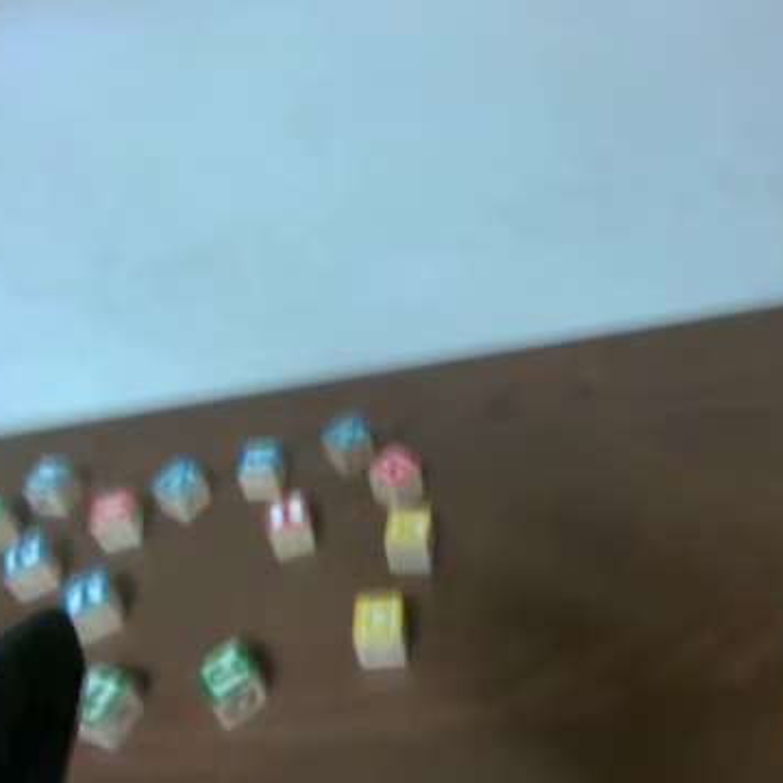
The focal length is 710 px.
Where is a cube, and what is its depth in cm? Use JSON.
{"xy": [231, 675], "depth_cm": 42.2}
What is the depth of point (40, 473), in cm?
58.2
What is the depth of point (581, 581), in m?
0.478
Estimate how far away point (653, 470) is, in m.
0.544
